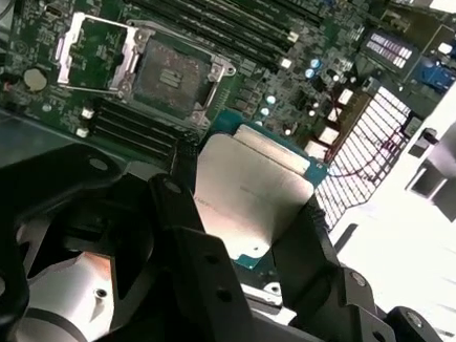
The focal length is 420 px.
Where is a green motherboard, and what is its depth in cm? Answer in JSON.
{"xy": [127, 60], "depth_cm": 36.3}
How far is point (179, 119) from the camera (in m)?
0.399
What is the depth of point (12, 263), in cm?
6.9
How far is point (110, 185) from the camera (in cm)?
10.3
